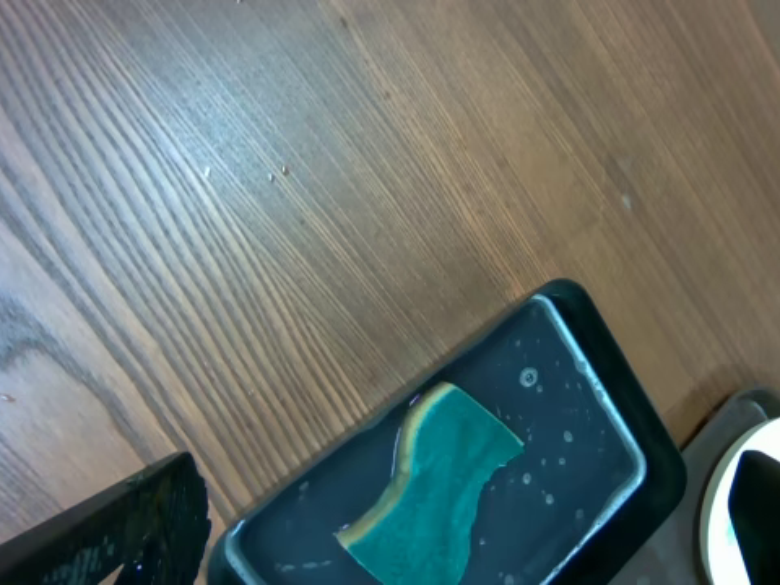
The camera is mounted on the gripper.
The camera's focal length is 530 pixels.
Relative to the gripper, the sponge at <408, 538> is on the left.
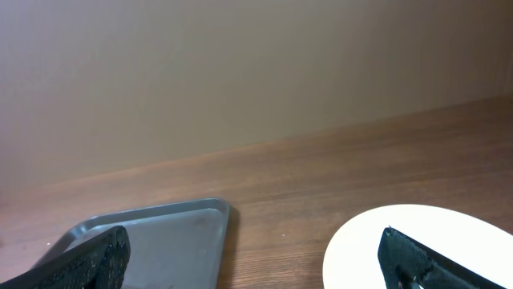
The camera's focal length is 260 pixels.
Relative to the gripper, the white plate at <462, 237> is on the right.
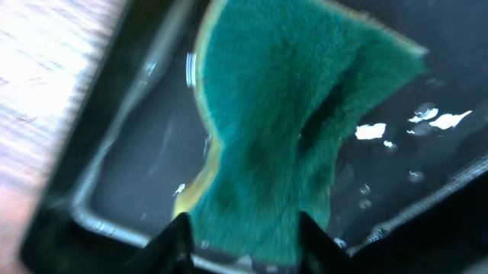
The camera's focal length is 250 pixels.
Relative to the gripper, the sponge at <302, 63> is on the right.
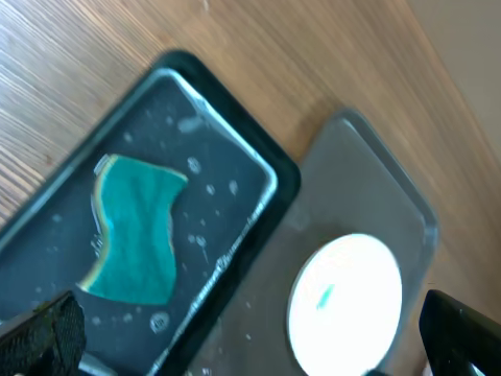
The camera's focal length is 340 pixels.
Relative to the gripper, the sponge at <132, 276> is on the left.
